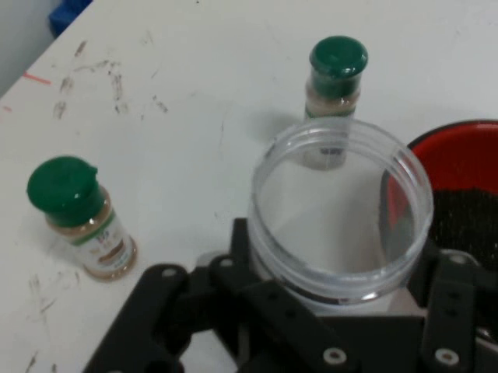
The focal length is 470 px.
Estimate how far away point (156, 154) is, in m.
0.392
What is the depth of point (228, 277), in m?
0.135
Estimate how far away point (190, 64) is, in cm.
45.0
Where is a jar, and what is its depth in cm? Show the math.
Pixel: (64, 189)
Edges: (60, 235), (110, 199)
Span in the image = √((110 − 60)² + (235 − 199)²) = 62 px
Actual span ≈ 3.4 cm
Depth = focal length × actual span / span in the image = 470 × 3.4 / 62 = 25.8 cm
